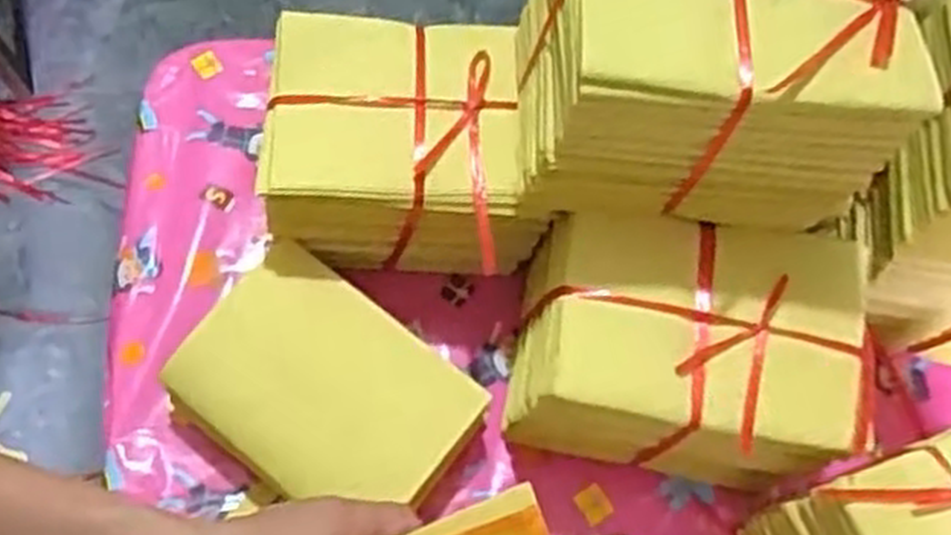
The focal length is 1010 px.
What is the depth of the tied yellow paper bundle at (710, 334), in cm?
59.0
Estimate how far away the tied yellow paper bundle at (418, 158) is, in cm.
62.2
